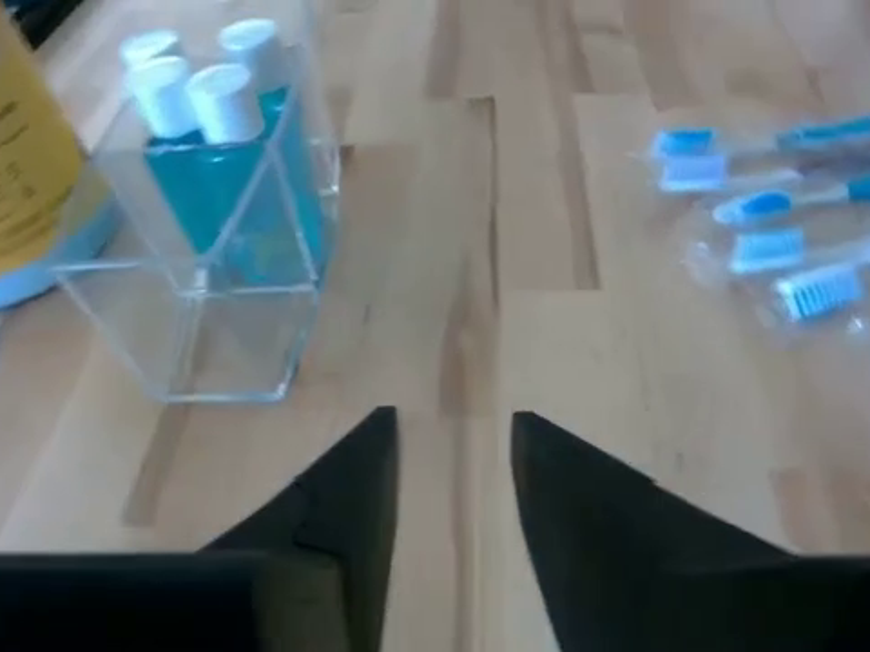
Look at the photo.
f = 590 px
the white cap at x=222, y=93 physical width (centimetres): 2.1
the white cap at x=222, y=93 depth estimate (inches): 7.7
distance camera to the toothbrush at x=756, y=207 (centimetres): 25.4
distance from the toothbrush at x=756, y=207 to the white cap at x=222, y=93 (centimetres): 22.4
